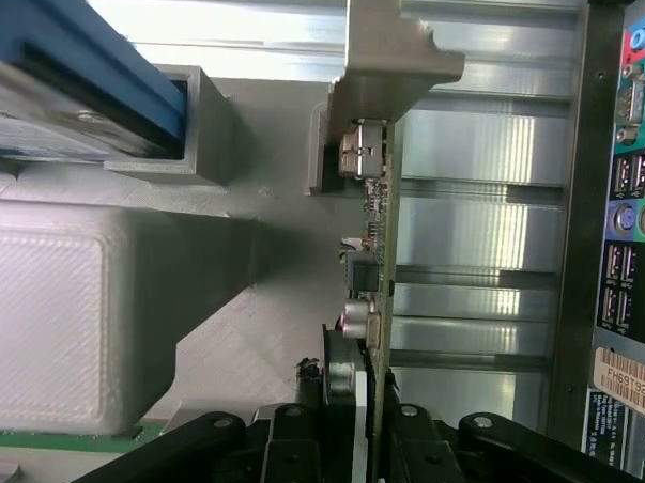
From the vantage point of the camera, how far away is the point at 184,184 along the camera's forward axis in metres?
0.182

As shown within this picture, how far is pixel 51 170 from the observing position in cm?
18.5

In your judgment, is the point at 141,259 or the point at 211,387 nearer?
the point at 141,259

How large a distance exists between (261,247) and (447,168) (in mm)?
90

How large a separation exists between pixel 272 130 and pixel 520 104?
11.1 cm

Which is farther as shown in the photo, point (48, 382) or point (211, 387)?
point (211, 387)

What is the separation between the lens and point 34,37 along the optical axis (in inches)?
2.86

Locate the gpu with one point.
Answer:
[374, 220]

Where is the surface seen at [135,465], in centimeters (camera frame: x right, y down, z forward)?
(-3.7, 4.4, 8.2)

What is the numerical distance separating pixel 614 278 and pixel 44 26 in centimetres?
19.5

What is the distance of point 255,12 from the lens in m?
0.189

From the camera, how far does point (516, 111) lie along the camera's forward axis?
0.614 feet

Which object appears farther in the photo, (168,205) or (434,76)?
(168,205)

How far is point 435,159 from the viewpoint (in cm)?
18.9

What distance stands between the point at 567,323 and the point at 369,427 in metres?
0.112

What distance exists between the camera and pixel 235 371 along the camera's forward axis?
7.38 inches

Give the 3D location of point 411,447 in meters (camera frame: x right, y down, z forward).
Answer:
(0.019, 0.043, 0.087)

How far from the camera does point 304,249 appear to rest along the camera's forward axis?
18.4 cm
